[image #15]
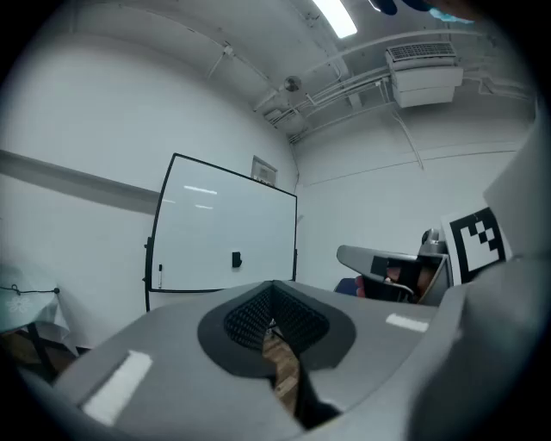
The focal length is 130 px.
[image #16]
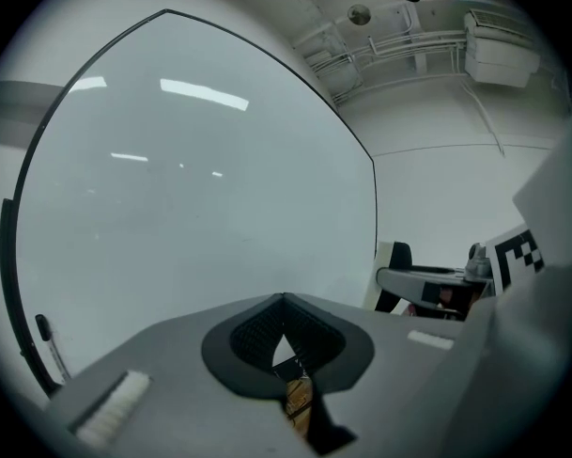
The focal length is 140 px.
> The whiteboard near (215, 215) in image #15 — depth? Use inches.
33.7
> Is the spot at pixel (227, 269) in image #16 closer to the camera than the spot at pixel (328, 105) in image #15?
yes
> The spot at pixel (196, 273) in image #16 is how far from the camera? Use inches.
7.2
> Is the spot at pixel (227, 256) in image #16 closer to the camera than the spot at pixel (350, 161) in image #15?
yes
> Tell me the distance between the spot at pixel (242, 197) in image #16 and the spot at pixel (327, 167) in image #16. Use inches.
11.8
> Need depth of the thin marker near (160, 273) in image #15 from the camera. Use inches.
23.1
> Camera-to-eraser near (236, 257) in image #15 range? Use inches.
35.2
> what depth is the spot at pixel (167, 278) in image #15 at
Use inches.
23.9
